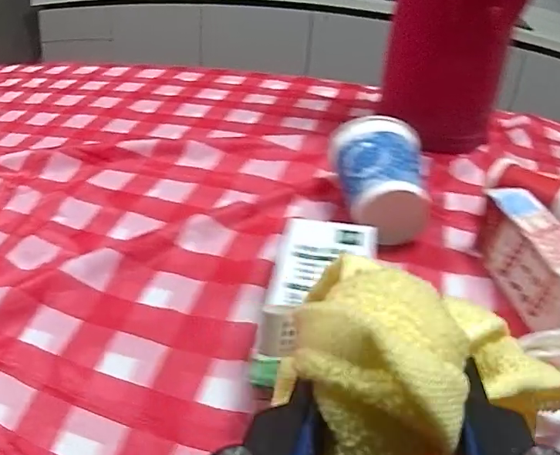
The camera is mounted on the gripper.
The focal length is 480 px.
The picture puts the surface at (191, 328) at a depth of 10.6 inches.
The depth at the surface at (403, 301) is 3.8 inches.
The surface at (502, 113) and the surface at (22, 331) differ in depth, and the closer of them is the surface at (22, 331).
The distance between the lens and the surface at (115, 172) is 16.1 inches.
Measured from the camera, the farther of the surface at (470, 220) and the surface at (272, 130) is the surface at (272, 130).
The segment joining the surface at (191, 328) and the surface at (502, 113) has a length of 19.2 inches.
